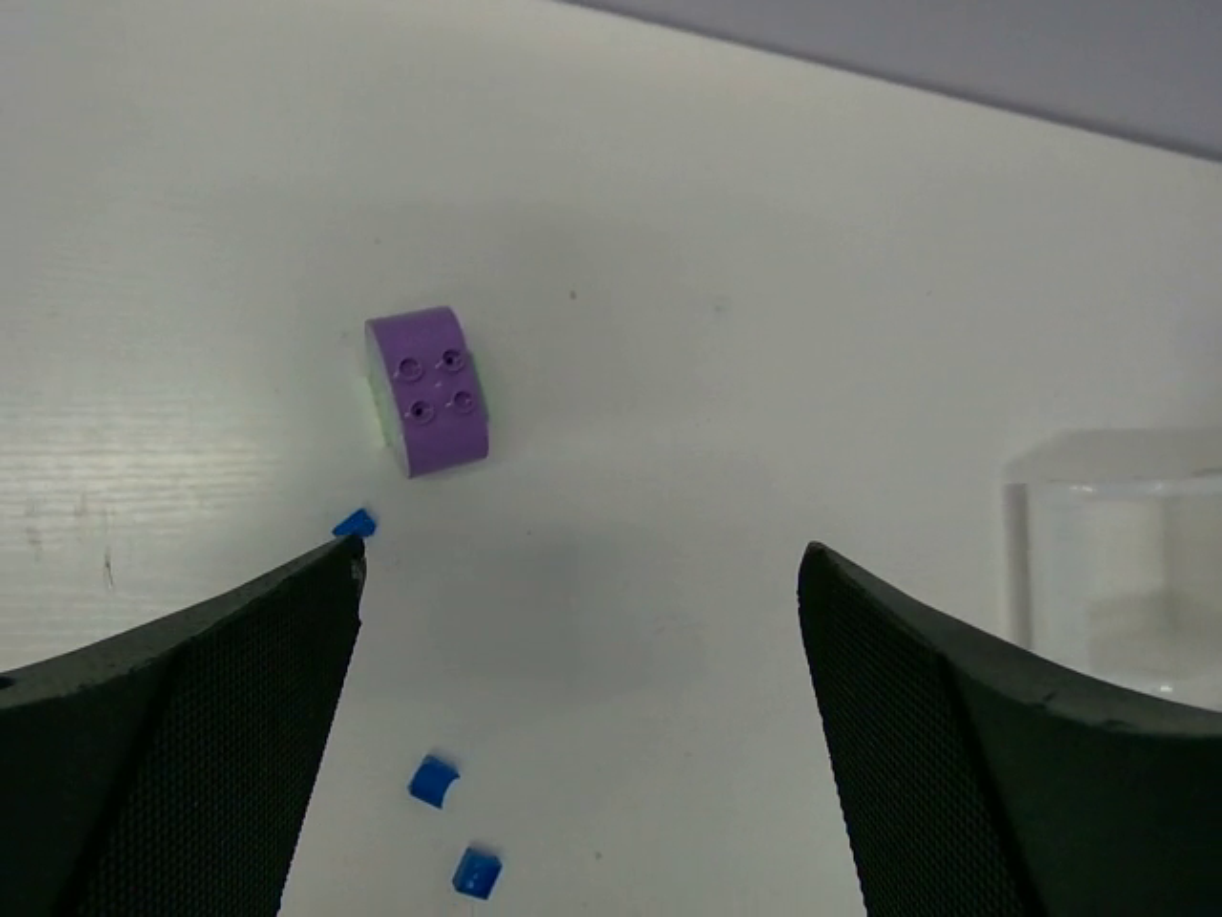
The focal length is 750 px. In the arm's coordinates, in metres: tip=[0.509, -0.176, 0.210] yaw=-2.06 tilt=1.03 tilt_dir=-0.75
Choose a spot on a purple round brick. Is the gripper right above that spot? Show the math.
Purple round brick: pixel (422, 371)
Spot straight below the gripper: (422, 538)
Gap right in the image ~ -0.012 m
Gap up in the image ~ 0.061 m
Image right, in the arm's axes = (cos(yaw), sin(yaw)) = (cos(-2.06), sin(-2.06)) = (-0.470, -0.883)
Image up, in the arm's axes = (-sin(yaw), cos(yaw)) = (0.883, -0.470)
Move = gap right * image right + gap up * image up = -0.012 * (-0.470, -0.883) + 0.061 * (0.883, -0.470) = (0.060, -0.018) m
Target = tip + move = (0.509, -0.176) + (0.060, -0.018) = (0.569, -0.194) m
Length of the move = sqrt(0.060**2 + (-0.018)**2) = 0.063 m
Lined up (within 0.02 m)? 0.063 >= 0.02, so no
